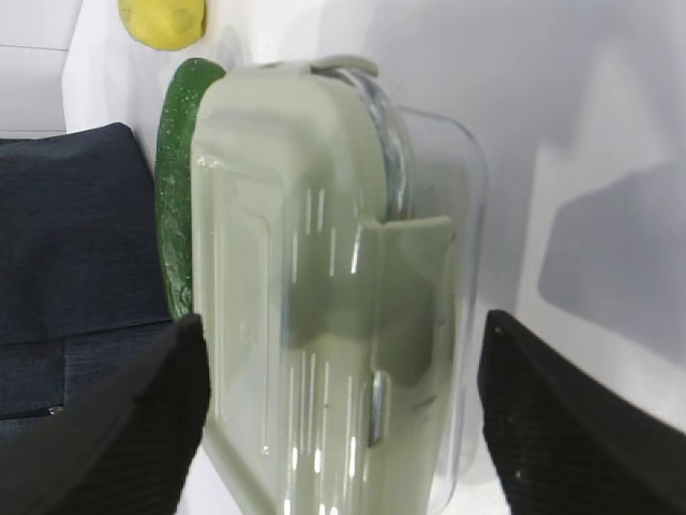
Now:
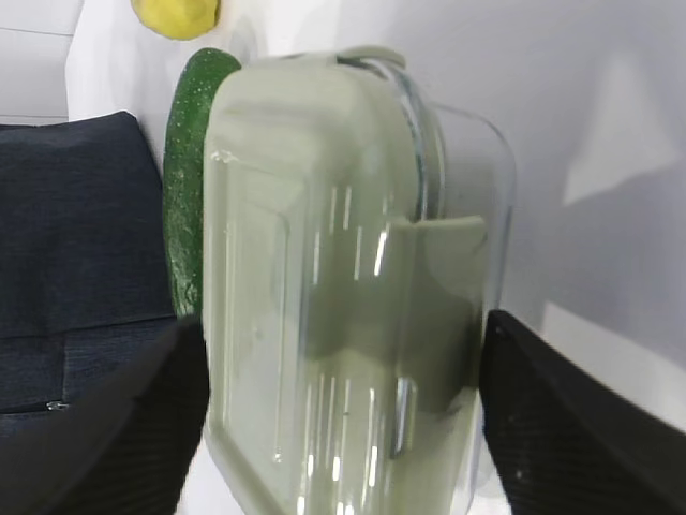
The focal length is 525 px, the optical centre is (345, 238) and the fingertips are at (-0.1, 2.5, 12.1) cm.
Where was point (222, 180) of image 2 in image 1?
[208, 185]
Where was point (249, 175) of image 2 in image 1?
[232, 179]
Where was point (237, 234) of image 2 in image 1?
[223, 236]
